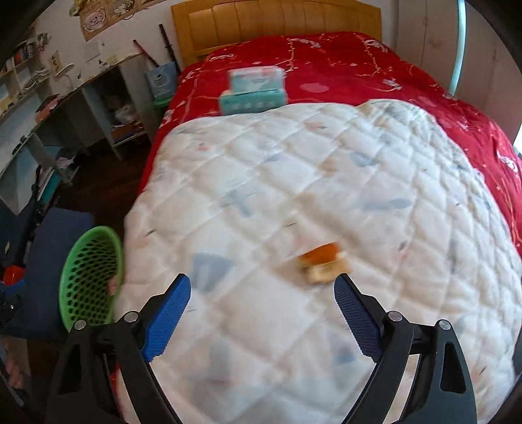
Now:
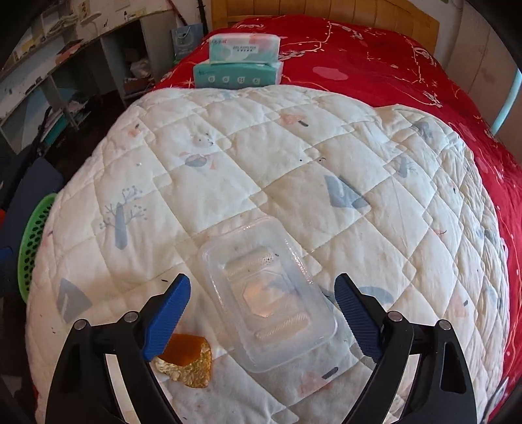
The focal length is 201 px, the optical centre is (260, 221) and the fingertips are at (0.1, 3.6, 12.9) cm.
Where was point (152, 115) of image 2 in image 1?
[210, 136]
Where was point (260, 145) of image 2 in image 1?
[305, 144]
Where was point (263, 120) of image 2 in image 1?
[296, 129]
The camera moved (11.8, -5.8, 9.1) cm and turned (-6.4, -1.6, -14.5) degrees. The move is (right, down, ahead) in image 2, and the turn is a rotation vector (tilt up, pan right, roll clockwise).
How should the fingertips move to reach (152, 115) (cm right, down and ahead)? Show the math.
Match in image 1: (210, 136)
Lens distortion: too large to triangulate
Depth by eye ≈ 22.7 cm
Right of the camera ≈ -15.4 cm
Down from the camera ≈ -15.1 cm
Offset = (right, down, depth) - fingertips = (-15.4, -15.1, 22.7) - (0.1, 3.6, 12.9) = (-15.5, -18.7, 9.8) cm
Between the fingers? no
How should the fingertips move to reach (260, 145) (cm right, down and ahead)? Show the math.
Match in image 1: (305, 144)
Lens distortion: too large to triangulate
Depth by eye ≈ 20.4 cm
Right of the camera ≈ 0.0 cm
Down from the camera ≈ -8.2 cm
Offset = (right, down, depth) - fingertips = (0.0, -8.2, 20.4) - (0.1, 3.6, 12.9) = (-0.1, -11.8, 7.5) cm
Between the fingers? no
